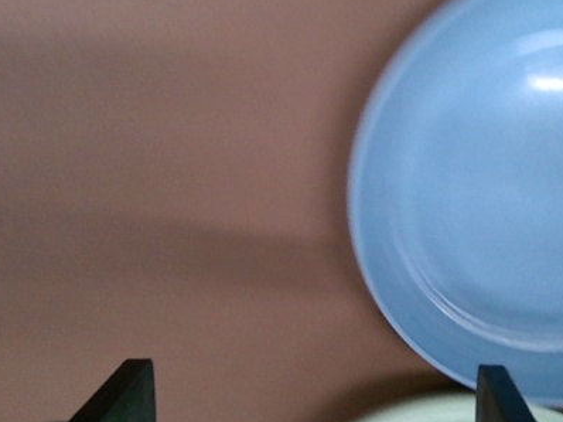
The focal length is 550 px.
Q1. In image coordinates, is the end effector's position right of the blue plate at (488, 206)?
A1. no

Q2. Would the fingertips move past the blue plate at (488, 206) with the gripper advancing 6 centimetres?
A2. no

